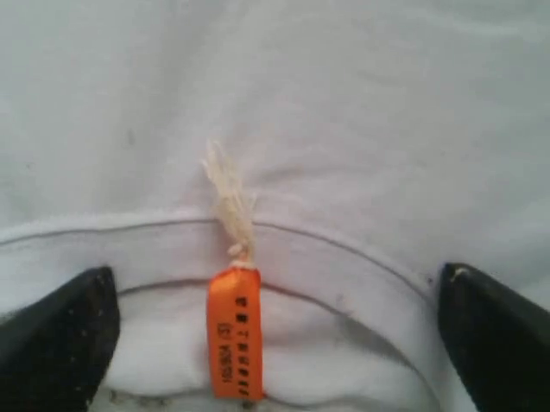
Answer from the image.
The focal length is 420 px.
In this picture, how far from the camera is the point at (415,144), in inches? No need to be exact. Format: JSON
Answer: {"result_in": 4}
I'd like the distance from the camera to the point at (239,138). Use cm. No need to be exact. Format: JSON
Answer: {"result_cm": 10}
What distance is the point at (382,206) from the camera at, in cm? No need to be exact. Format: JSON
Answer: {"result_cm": 10}
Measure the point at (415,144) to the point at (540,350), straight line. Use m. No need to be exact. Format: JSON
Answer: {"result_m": 0.05}
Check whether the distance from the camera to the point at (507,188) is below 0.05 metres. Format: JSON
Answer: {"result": false}
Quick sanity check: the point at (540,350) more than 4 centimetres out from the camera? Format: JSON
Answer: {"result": true}
